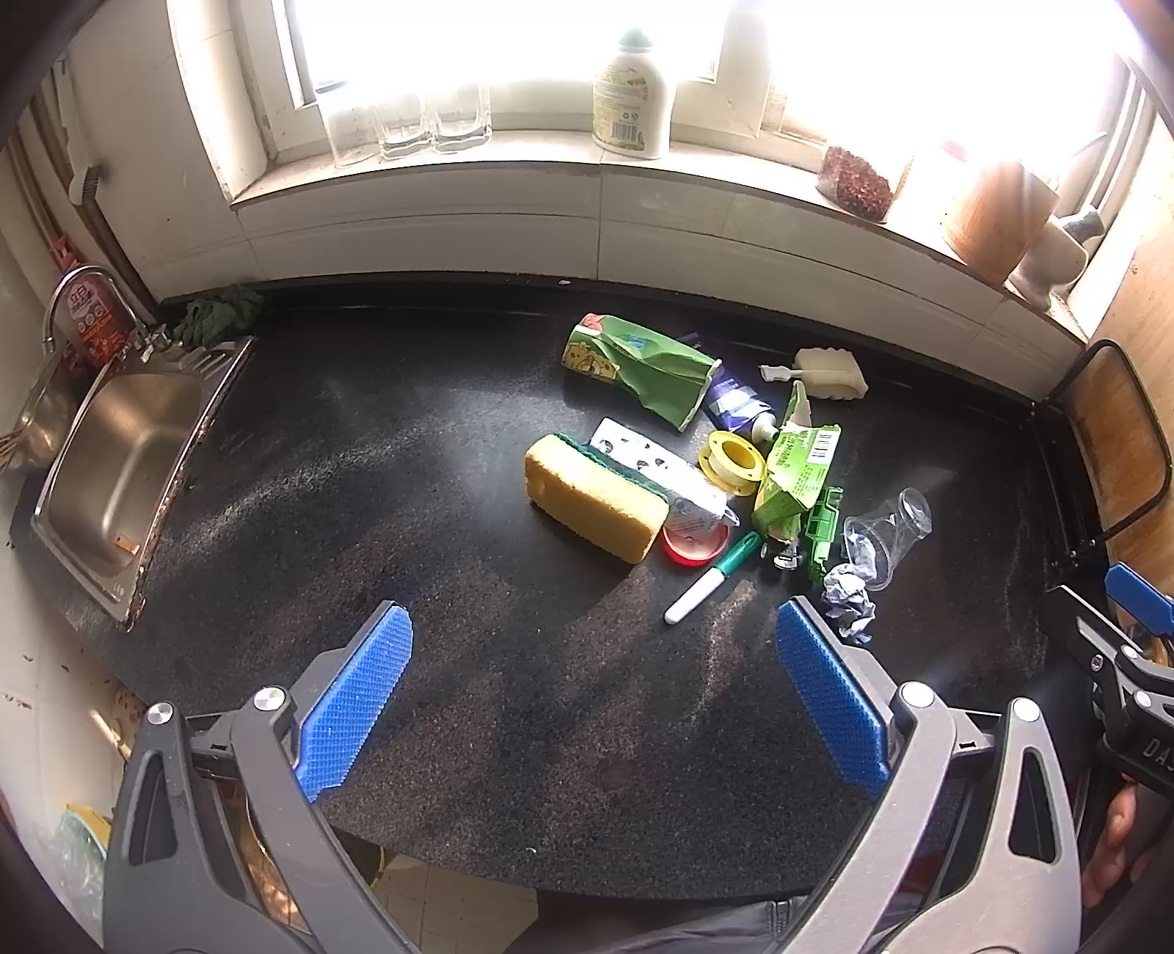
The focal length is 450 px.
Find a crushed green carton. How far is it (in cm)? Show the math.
Pixel: (666, 372)
Edges: (571, 332), (702, 397)
Size in the image = sqrt((702 - 571)^2 + (397 - 332)^2) = 146 px
Actual size: about 12.5 cm
Distance = focal length * actual size / size in the image = 450 * 12.5 / 146 = 38.5 cm
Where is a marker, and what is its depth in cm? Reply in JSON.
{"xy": [752, 541], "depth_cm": 33.4}
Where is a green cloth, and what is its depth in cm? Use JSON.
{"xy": [218, 316], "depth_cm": 42.3}
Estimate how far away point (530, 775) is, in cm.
25.7
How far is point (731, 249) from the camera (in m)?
0.371
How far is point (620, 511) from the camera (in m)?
0.285
